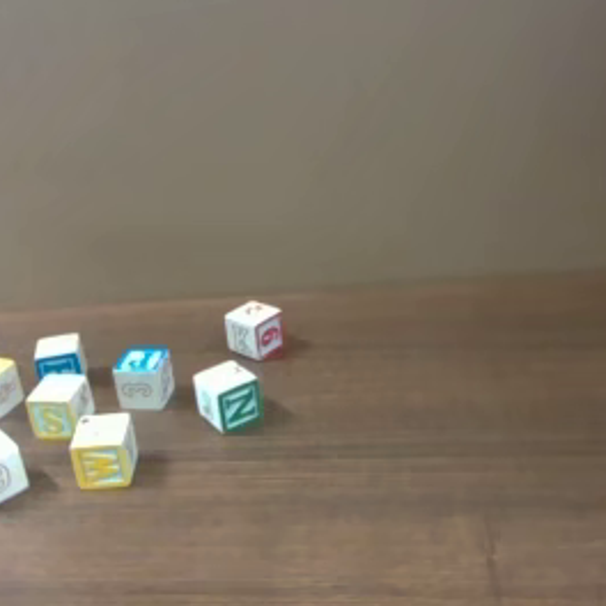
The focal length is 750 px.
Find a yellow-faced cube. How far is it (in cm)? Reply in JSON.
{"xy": [104, 446], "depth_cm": 40.8}
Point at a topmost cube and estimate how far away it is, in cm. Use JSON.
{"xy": [255, 322], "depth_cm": 52.6}
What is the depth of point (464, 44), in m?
0.547
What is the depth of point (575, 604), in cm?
31.5
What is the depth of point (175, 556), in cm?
36.5
